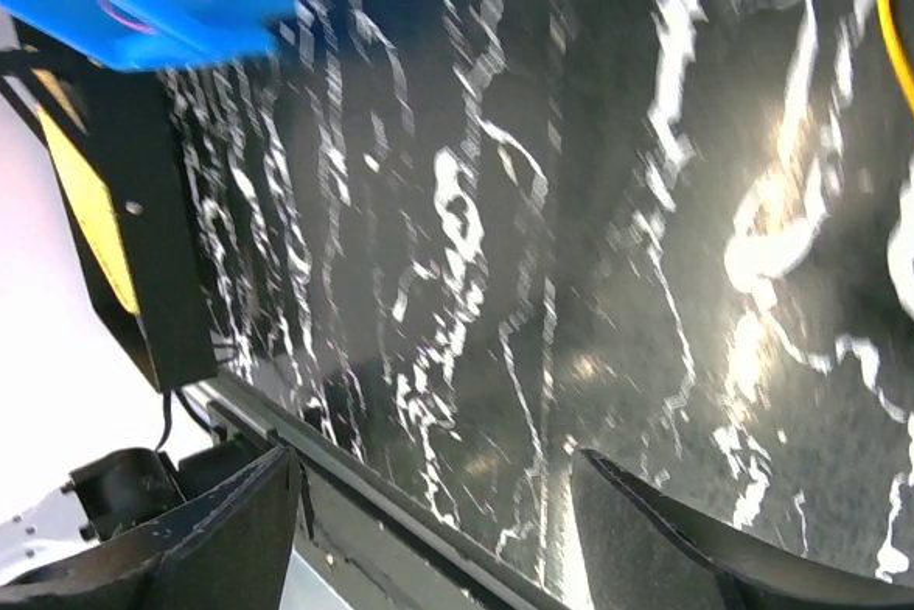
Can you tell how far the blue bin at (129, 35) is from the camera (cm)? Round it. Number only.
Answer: 35
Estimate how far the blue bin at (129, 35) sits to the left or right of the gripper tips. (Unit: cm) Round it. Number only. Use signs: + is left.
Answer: 18
